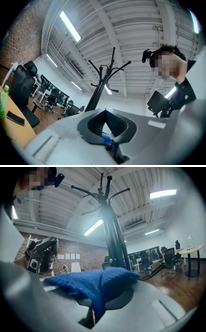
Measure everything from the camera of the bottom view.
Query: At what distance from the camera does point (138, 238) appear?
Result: 4.04 m
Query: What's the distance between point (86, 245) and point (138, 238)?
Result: 4.57 m
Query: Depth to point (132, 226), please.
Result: 2.49 m
